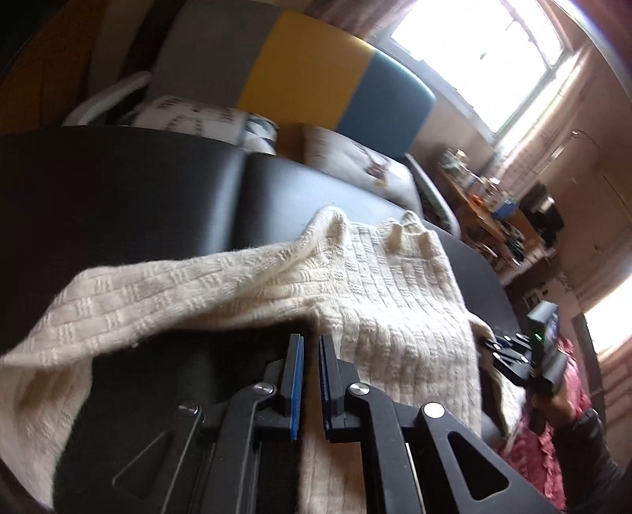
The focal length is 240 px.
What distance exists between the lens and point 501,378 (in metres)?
0.267

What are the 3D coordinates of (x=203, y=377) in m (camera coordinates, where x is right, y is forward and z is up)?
(-0.085, 0.171, -0.080)

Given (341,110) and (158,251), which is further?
(341,110)

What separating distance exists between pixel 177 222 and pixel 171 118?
1.528 ft

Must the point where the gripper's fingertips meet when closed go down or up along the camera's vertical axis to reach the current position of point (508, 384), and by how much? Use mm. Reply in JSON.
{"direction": "down", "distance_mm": 133}

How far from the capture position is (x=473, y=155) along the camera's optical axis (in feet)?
4.097

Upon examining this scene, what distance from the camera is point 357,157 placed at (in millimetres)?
752

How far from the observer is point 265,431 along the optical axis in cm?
6.6

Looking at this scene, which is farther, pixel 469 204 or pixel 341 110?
pixel 469 204

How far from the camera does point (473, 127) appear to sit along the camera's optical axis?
1093 millimetres

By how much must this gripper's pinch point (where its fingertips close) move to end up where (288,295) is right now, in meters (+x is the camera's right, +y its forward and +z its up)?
(-0.014, 0.032, 0.023)

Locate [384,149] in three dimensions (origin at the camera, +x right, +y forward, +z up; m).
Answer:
(0.314, 0.902, 0.543)

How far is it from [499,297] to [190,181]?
84.3 cm

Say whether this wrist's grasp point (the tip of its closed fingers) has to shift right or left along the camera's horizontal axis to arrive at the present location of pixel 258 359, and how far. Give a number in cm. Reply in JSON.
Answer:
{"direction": "left", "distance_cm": 4.3}

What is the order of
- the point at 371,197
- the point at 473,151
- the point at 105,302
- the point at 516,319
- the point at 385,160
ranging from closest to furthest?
the point at 105,302 < the point at 371,197 < the point at 516,319 < the point at 385,160 < the point at 473,151

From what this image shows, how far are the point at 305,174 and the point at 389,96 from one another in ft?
2.297

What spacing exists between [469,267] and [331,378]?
649mm

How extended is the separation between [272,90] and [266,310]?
82.5cm

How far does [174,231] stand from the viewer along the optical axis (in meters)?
0.232

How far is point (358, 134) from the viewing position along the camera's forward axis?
2.742 feet

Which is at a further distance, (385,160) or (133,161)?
(385,160)

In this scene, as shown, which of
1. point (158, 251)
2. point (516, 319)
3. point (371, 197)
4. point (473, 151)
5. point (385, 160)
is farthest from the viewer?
point (473, 151)

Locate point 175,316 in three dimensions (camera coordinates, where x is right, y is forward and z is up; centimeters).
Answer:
(-8.4, 13.4, -2.4)

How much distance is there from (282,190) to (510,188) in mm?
1808

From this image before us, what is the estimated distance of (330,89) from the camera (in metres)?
0.683

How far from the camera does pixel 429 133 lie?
44.14 inches

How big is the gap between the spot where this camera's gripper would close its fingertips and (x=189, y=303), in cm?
7.7
